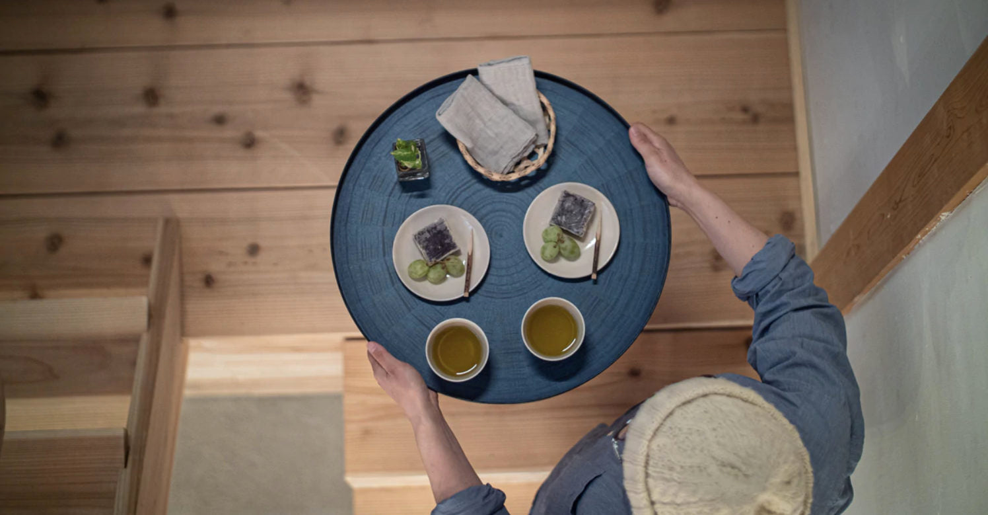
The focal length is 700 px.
The actual distance between the round blue tray located at [509, 257] and the woven rattan basket located at [525, 162] is close to 124 millimeters.
The camera is separated from the white ceramic plate located at [458, 237] by 892 millimeters.
A grasp on the woven rattan basket located at [525, 162] requires a jaw opening of about 111 millimeters.
The real-world width of the folded gray cloth napkin located at [486, 127] is close to 71 millimeters.
